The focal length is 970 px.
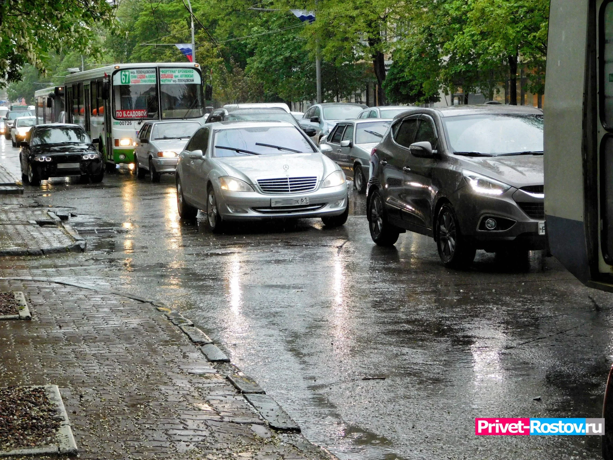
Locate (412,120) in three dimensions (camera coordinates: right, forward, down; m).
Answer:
(1.35, 12.29, -1.39)

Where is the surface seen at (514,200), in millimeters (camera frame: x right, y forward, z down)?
(2143, 9945, -307)

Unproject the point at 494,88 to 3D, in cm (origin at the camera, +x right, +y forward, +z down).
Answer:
(738, 3794, -557)

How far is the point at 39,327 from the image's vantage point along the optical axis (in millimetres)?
7555

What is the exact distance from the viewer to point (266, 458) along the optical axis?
182 inches

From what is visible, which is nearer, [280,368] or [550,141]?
[550,141]

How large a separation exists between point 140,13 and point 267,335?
73517 millimetres

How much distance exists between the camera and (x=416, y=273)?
1055 cm

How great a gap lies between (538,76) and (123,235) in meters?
19.5

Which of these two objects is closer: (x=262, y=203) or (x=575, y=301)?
(x=575, y=301)

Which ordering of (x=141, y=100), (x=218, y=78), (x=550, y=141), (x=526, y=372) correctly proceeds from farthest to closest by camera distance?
(x=218, y=78)
(x=141, y=100)
(x=526, y=372)
(x=550, y=141)

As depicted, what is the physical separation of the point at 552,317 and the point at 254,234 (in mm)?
7042

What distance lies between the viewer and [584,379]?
611 cm

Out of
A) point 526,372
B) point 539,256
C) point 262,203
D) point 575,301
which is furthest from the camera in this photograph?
point 262,203

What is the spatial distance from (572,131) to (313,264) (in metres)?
6.60

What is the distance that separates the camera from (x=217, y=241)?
1378 centimetres

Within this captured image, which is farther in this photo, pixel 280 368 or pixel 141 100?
pixel 141 100

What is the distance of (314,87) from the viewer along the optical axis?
57312 millimetres

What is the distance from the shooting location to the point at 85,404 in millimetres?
5449

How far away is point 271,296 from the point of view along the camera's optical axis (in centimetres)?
932

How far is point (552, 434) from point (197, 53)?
2763 inches

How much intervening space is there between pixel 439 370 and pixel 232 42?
66936mm

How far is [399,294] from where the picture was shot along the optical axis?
9.34m
